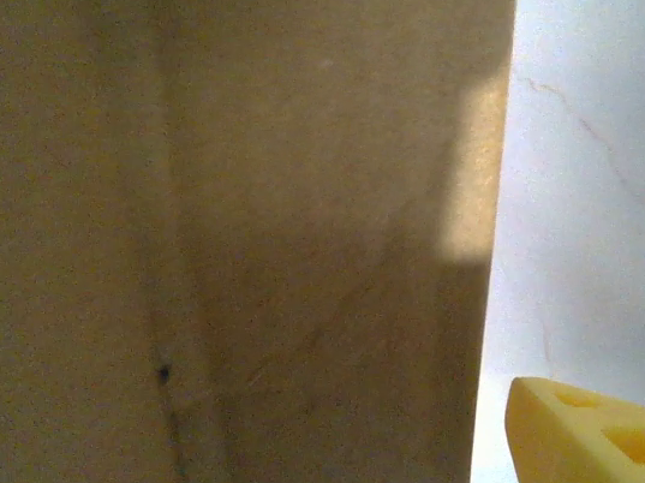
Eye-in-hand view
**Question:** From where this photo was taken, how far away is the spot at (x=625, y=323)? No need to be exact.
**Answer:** The spot at (x=625, y=323) has a depth from the camera of 23 cm.

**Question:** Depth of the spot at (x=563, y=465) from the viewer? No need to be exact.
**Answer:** Looking through the camera, the spot at (x=563, y=465) is about 7 cm away.

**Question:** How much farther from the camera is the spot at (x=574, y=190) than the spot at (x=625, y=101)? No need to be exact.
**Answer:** Along the optical axis, the spot at (x=574, y=190) lies beyond the spot at (x=625, y=101) by 4 cm.

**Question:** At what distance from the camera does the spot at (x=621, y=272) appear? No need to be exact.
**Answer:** Along the camera's viewing axis, the spot at (x=621, y=272) is 24 cm out.

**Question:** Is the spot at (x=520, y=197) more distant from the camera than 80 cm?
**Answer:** Nope.

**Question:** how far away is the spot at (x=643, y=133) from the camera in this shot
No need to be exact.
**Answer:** From the look of it, the spot at (x=643, y=133) is 22 cm from the camera.

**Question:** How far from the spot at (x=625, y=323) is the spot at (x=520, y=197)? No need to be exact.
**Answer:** The estimated distance from the spot at (x=625, y=323) to the spot at (x=520, y=197) is 11 cm.

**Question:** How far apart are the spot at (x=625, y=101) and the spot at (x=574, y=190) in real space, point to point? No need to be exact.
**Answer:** Between the spot at (x=625, y=101) and the spot at (x=574, y=190), the distance is 6 cm.

